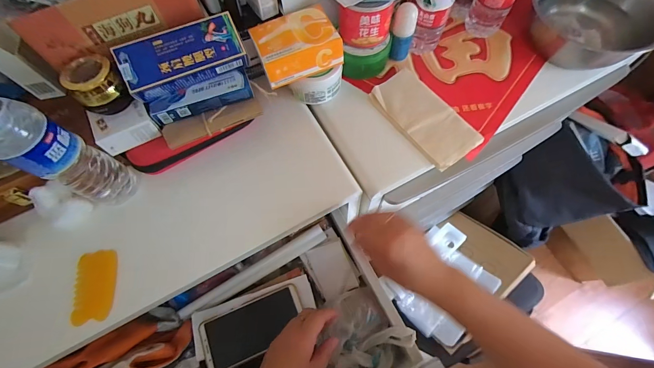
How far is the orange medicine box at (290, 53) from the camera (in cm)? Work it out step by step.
Endpoints: (261, 61), (338, 32)
True size: about 12.3 cm
Apparent size = sqrt((338 - 261)^2 + (61 - 32)^2) = 82 px
Focal length: about 290 px
Depth = focal length * true size / apparent size = 290 * 12.3 / 82 = 43.5 cm
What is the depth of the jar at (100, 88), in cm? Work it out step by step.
Endpoints: (72, 61), (122, 111)
True size: about 9.0 cm
Apparent size = sqrt((122 - 72)^2 + (111 - 61)^2) = 71 px
Depth = focal length * true size / apparent size = 290 * 9.0 / 71 = 36.8 cm
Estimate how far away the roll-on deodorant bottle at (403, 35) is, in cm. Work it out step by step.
Endpoints: (408, 2), (397, 62)
True size: about 10.2 cm
Apparent size = sqrt((408 - 397)^2 + (62 - 2)^2) = 61 px
Depth = focal length * true size / apparent size = 290 * 10.2 / 61 = 48.5 cm
